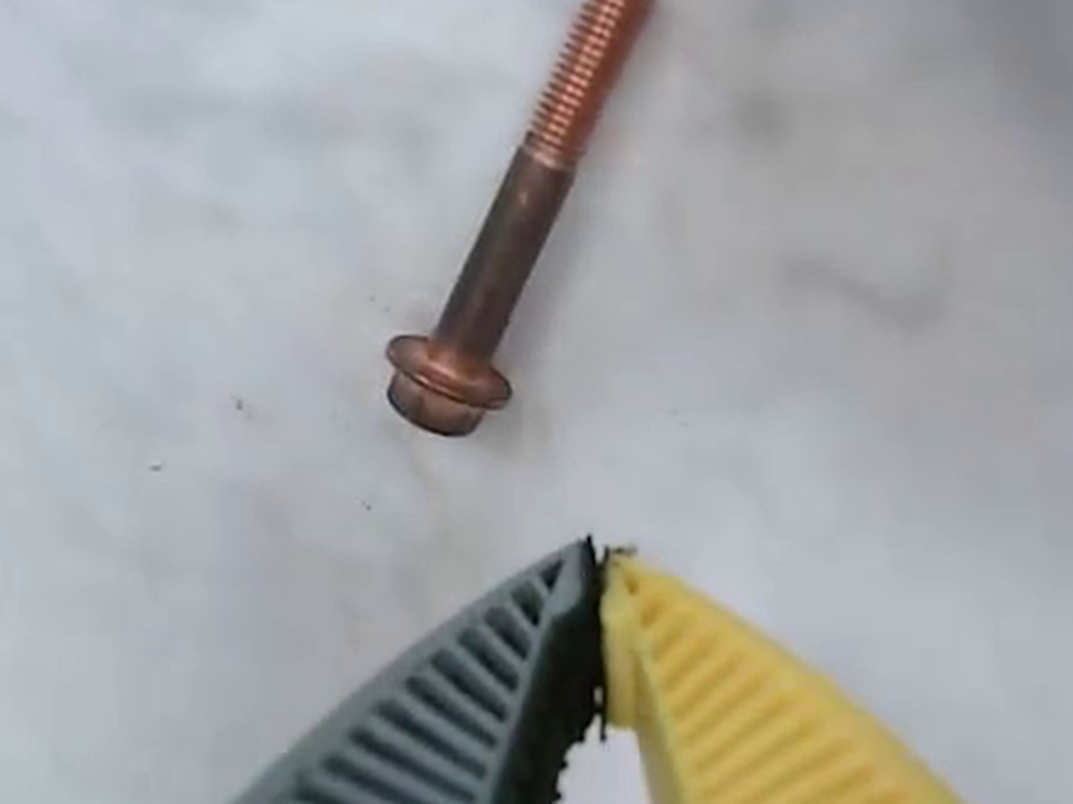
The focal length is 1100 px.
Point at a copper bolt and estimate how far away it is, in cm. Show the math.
Pixel: (510, 216)
Edges: (419, 424), (651, 9)
Span in pixels = √((651 - 419)² + (424 - 9)²) = 475 px
True span ≈ 7.5 cm
Depth = focal length × true span / span in pixels = 1100 × 7.5 / 475 = 17.4 cm
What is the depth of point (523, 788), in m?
0.097
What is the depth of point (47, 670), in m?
0.221
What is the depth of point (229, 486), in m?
0.201
